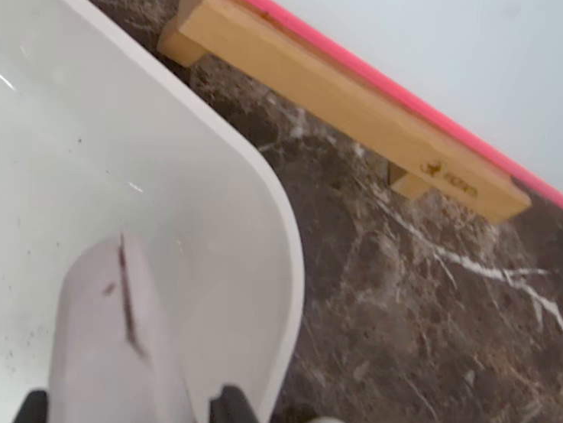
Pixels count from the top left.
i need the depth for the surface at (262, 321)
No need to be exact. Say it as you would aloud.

Twenty centimetres.

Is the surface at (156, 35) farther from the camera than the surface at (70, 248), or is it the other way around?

The surface at (156, 35).

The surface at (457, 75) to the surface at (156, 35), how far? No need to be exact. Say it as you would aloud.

Thirteen centimetres.

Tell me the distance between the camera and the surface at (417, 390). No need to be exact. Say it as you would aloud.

Thirty-three centimetres.

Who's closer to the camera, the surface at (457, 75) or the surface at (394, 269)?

The surface at (457, 75).

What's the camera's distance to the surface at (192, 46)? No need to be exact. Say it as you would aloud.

Twenty-three centimetres.

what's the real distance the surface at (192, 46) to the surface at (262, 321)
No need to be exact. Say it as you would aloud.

Twelve centimetres.

